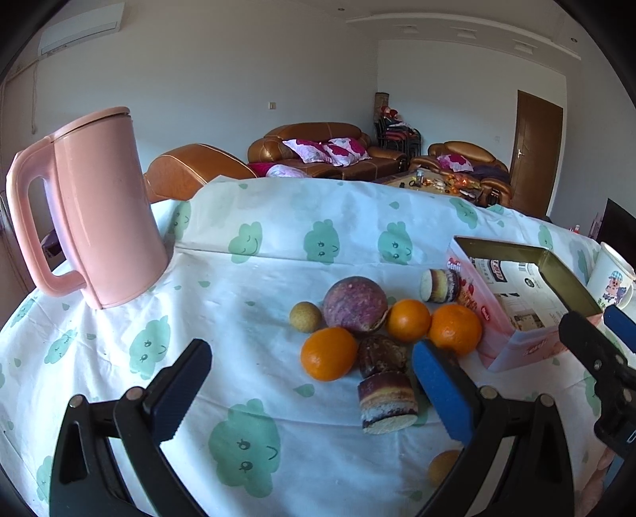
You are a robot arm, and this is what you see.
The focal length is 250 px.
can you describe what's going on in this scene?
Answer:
black robot grippers reach over a table covered in a white cloth with green cartoon shapes. on it are a pink pitcher, a pile of fruit and other small items, a pink box and a white cup. behind it is a living room with brown leather seats and pink and white cushions.
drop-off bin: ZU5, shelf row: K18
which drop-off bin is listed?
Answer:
bin ZU5
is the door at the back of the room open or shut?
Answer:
shut
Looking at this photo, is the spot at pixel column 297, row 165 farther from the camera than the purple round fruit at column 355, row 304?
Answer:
yes
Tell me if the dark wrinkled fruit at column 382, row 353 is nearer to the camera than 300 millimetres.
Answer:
yes
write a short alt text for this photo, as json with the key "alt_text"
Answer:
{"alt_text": "robot grippers over a table with a patterned cloth, a pink pitcher, assorted fruit and a pink box, with a living room behind"}
